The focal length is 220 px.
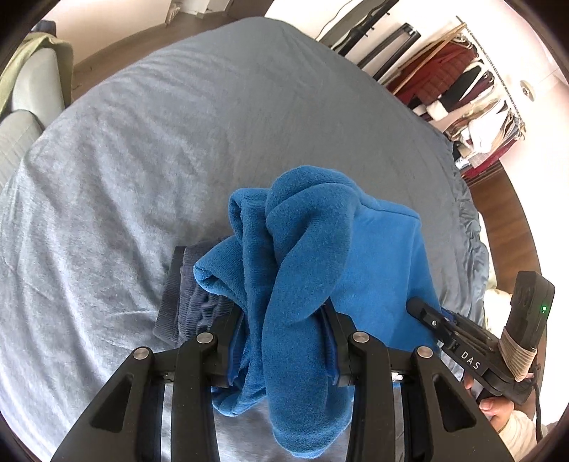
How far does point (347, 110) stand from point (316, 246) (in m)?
0.649

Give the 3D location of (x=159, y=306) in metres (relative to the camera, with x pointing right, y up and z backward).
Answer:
(-0.133, -0.072, -0.204)

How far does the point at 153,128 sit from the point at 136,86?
0.139 m

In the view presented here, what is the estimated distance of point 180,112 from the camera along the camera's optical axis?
0.290 m

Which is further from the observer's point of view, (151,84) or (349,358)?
(151,84)

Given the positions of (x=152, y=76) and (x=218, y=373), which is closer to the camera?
(x=218, y=373)

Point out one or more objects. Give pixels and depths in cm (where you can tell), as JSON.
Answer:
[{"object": "grey bed cover", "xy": [148, 149], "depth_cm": 24.6}, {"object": "blue pants", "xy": [313, 270], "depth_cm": 9.0}, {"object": "clothes rack", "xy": [458, 92]}, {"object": "dark navy folded garment", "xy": [184, 298]}]

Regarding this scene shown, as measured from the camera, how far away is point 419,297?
189mm

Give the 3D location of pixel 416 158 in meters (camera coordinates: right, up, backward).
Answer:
(0.561, 0.343, -0.730)

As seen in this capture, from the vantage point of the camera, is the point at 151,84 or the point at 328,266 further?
the point at 151,84

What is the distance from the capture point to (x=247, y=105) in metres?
0.367

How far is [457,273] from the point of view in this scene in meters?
0.624

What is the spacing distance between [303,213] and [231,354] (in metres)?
0.068

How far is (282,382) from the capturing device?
8.0 cm

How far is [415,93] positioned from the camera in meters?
0.967

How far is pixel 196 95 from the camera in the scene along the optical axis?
0.317m

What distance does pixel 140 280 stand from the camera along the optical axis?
201 millimetres

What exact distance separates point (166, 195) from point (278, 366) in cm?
24.5
